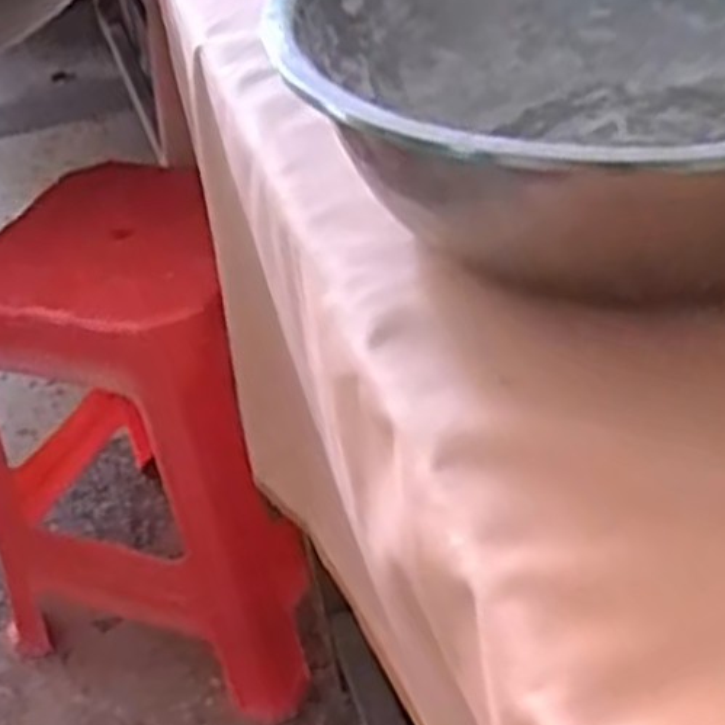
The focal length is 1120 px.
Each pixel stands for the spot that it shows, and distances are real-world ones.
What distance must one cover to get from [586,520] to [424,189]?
15.7cm

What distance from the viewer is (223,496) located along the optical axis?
1.142 metres

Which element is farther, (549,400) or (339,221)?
(339,221)

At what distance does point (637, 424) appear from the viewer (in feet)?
1.399

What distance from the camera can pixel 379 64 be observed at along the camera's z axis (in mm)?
605

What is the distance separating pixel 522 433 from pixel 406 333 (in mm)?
85

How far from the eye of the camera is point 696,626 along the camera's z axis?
34.6cm

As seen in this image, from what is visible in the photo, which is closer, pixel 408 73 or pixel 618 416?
pixel 618 416

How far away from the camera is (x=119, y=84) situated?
2.572 meters

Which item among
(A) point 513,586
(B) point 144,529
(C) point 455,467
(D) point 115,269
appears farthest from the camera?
(B) point 144,529

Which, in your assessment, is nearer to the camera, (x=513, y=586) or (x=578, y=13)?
(x=513, y=586)

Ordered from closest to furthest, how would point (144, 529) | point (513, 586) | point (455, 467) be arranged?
point (513, 586) < point (455, 467) < point (144, 529)

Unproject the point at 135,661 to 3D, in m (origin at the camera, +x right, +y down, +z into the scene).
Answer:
(-0.260, 0.344, 1.258)

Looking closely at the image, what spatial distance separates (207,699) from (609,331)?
2.813 ft

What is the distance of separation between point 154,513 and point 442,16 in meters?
0.932

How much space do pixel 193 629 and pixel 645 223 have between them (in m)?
0.932

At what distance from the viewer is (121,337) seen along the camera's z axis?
98.3 cm

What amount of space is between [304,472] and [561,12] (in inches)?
15.07

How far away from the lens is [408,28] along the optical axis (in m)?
0.629

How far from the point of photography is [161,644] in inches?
49.32

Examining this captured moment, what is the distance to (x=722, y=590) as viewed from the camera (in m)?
0.356

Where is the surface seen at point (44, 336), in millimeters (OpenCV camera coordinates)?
(-280, -21, 988)

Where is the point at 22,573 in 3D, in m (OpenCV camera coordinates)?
(-0.395, 0.246, 1.280)
